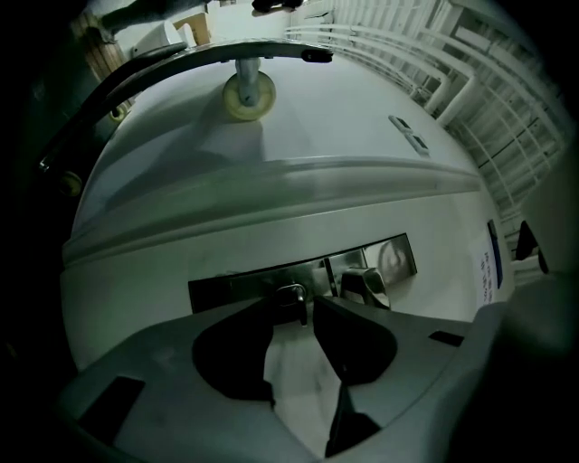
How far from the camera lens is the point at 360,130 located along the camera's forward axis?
0.311m

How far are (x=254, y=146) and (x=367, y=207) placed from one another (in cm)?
25.1

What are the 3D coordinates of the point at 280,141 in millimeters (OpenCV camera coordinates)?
(-26, -195, 269)

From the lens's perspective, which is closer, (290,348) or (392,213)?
(290,348)

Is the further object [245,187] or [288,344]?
[245,187]

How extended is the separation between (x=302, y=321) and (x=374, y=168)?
0.944ft

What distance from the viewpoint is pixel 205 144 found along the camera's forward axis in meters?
0.258

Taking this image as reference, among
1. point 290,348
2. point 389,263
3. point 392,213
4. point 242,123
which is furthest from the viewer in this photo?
point 242,123

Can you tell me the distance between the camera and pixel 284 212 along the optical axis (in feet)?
0.629

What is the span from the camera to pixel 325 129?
0.295 meters

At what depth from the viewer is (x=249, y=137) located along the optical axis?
0.269m

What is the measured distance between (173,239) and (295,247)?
0.614ft

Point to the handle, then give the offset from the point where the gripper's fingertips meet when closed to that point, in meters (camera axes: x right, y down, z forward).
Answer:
(364, 285), offset (0.063, 0.001, 0.010)

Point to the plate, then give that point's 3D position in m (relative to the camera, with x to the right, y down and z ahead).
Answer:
(245, 288), at (-0.052, 0.066, 0.142)

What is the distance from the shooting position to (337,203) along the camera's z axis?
0.664 feet

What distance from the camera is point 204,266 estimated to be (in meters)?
0.156

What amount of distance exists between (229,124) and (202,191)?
0.745ft

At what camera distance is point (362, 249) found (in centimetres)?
16.4

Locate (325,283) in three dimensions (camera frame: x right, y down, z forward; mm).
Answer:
(39, 62, 149)

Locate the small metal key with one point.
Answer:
(294, 296)
